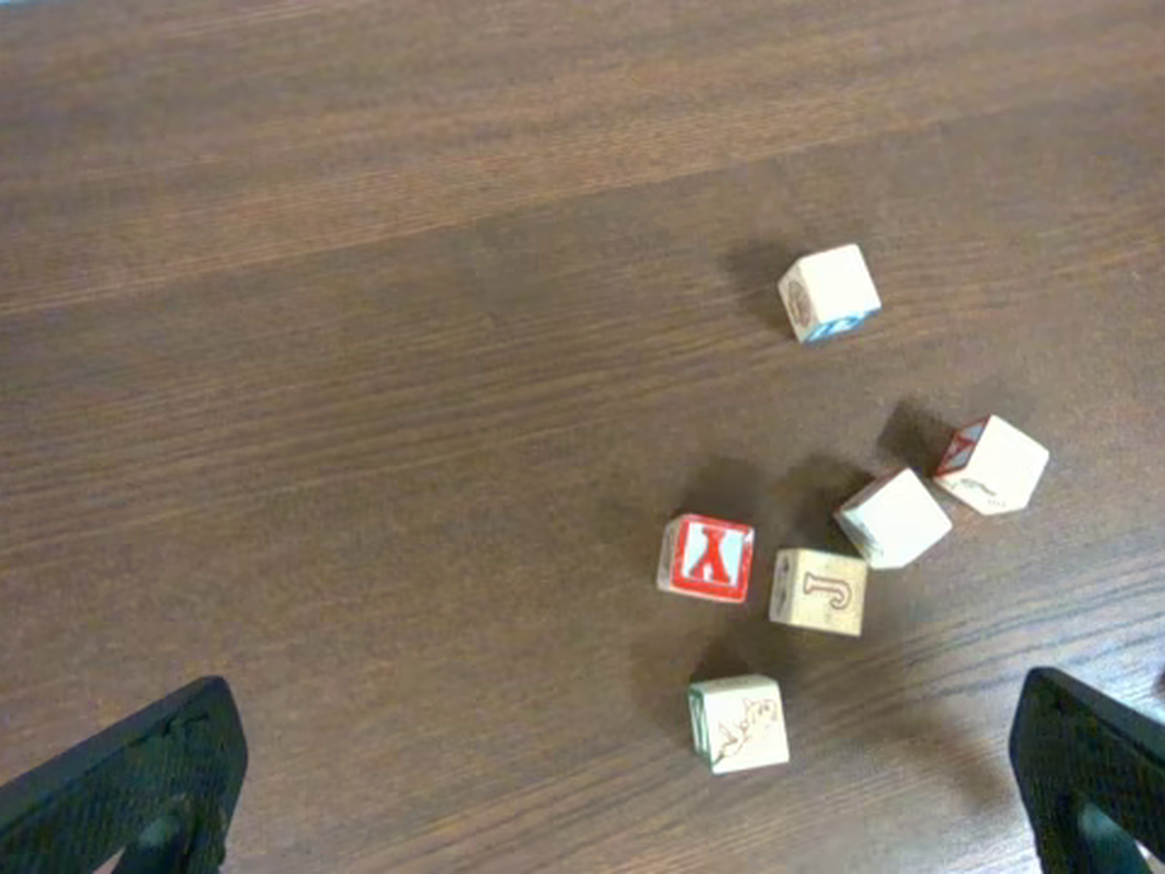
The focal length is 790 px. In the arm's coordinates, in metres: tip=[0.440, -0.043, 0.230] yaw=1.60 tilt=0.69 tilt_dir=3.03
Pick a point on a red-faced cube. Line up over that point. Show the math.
Red-faced cube: at (709, 545)
Going straight down, the gripper lands at: (562, 650)
Error right in the picture ≈ 0.056 m
Error up in the picture ≈ 0.041 m
Picture right, in the arm's axes = (cos(yaw), sin(yaw)) = (cos(1.60), sin(1.60)) = (-0.029, 1.000)
Picture up, in the arm's axes = (-sin(yaw), cos(yaw)) = (-1.000, -0.029)
Move = error right × picture right + error up × picture up = 0.056 × (-0.029, 1.000) + 0.041 × (-1.000, -0.029) = (-0.043, 0.055) m
Goal = tip + move = (0.440, -0.043) + (-0.043, 0.055) = (0.397, 0.012) m
Distance to move = √((-0.043)² + 0.055²) = 0.070 m
Lined up already (within 0.02 m)? 0.070 ≥ 0.02, so no
